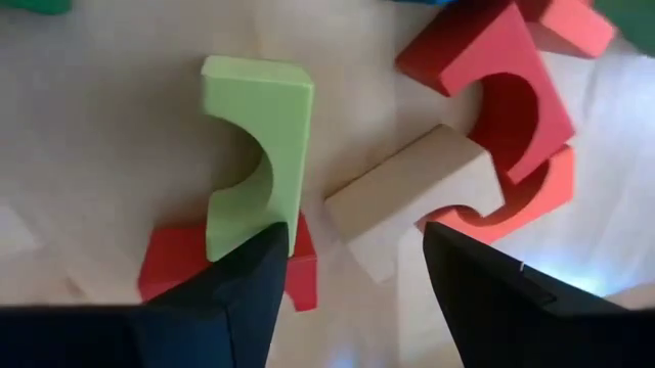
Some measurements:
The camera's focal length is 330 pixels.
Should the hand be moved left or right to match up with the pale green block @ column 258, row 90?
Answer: Should be left.
